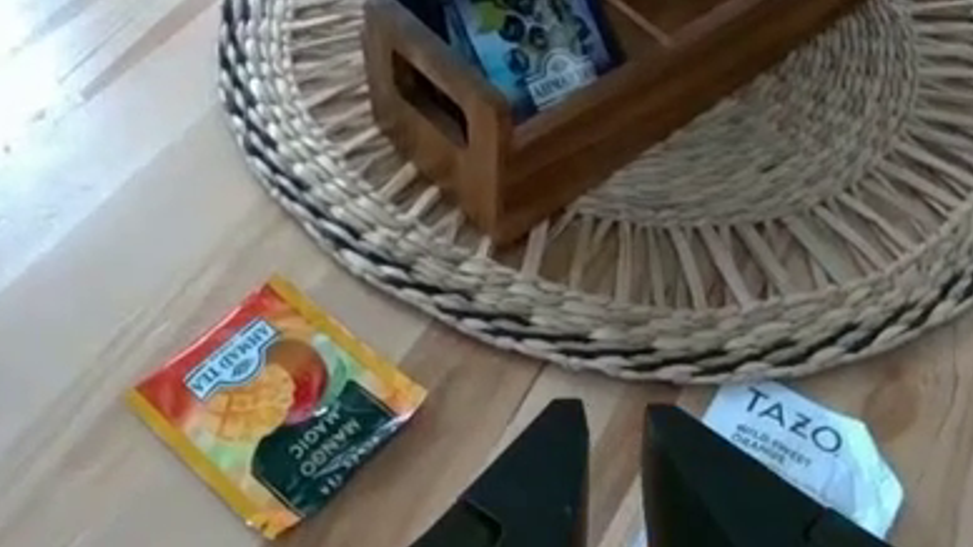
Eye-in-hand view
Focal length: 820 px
Query: If a spotlight sweeping sideways lit the white packet at (803, 447) first and then the orange packet at (279, 397), which way was it moving, left or right?
Result: Left.
Query: Which way does the white packet at (803, 447) travel if it's shoved inward, toward the photo's middle, right or left?
Result: Left.
Query: To centre the orange packet at (279, 397), which direction would be counterproductive to pan, right or left?
Result: Right.
